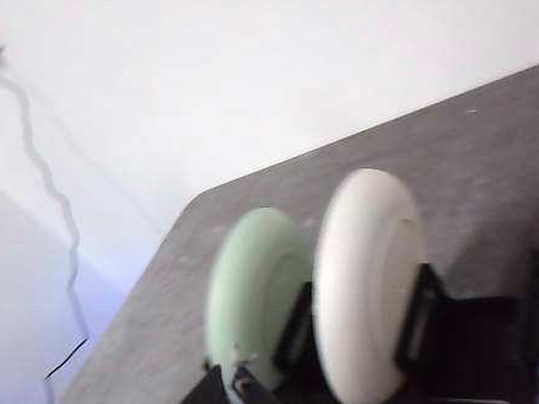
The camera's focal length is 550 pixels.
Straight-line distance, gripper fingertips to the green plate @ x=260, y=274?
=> 378 millimetres
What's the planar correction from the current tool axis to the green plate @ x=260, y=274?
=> 29 millimetres to the right; 114 millimetres down
